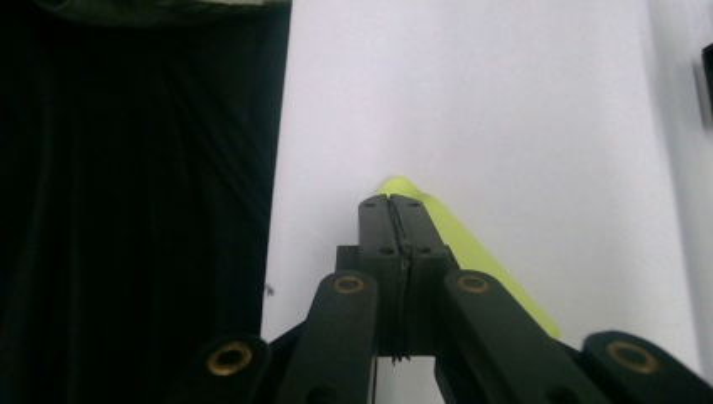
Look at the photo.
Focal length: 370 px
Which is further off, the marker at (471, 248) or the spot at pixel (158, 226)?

spot at pixel (158, 226)

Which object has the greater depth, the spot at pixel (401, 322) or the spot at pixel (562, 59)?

spot at pixel (562, 59)

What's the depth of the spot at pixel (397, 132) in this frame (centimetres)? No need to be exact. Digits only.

12

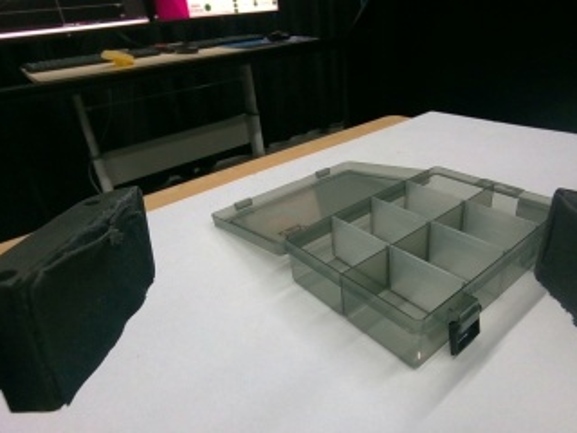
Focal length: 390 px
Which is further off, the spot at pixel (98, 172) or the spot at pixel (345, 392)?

spot at pixel (98, 172)

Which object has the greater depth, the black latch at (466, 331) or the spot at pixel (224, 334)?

spot at pixel (224, 334)

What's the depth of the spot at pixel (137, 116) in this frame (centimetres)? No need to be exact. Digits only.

193

